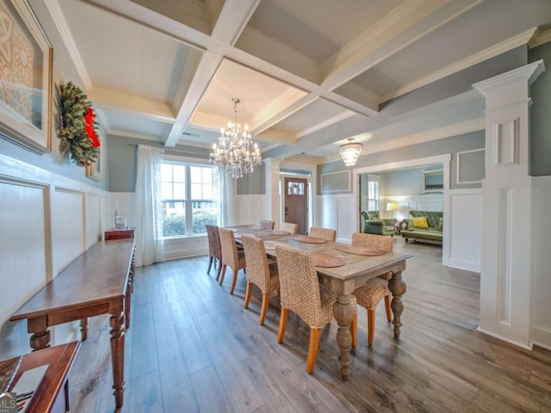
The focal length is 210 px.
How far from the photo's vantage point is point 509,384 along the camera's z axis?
1.47m

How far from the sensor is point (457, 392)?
1.41 metres

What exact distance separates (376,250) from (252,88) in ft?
7.29

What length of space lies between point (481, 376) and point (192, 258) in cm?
432

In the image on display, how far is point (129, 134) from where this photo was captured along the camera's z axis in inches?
148

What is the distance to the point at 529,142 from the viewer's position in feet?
5.99

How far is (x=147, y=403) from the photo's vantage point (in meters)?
1.23

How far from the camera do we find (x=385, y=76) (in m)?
2.28

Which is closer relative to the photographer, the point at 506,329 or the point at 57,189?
the point at 57,189

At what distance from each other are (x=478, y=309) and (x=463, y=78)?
2430 millimetres

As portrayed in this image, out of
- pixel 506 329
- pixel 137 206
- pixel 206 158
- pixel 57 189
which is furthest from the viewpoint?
pixel 206 158

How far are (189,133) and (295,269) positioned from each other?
10.9ft

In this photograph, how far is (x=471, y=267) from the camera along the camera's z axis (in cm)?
371

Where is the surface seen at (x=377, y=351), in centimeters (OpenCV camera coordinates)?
(82, 119, 175)

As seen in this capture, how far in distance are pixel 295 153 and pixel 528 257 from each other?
343cm

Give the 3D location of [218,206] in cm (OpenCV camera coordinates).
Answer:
(-135, 0, 472)

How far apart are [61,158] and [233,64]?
1.66 m

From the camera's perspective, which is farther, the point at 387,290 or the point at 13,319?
the point at 387,290

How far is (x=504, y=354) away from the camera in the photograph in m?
1.76

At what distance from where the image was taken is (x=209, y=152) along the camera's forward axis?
4576mm

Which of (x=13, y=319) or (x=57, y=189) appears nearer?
(x=13, y=319)

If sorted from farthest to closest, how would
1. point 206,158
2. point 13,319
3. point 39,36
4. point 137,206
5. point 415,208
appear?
1. point 415,208
2. point 206,158
3. point 137,206
4. point 39,36
5. point 13,319

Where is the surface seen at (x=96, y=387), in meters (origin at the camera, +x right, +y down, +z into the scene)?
(-1.21, 1.22, 1.32)
